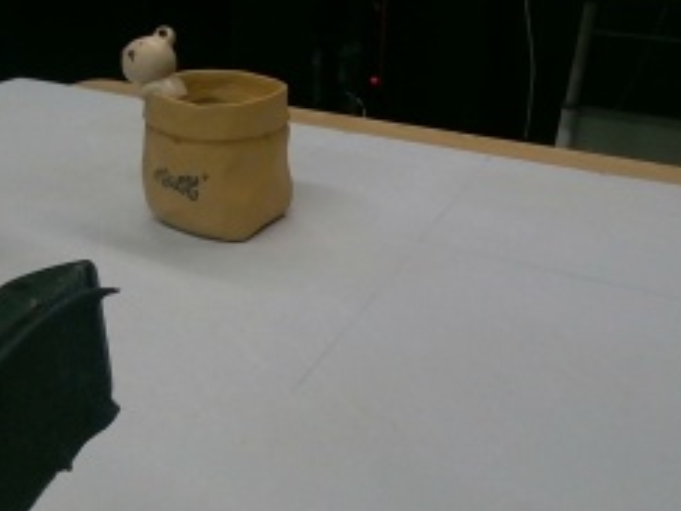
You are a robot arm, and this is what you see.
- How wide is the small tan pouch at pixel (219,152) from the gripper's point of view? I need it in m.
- ~0.077 metres.
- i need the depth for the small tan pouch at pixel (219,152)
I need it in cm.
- ~30.7 centimetres.
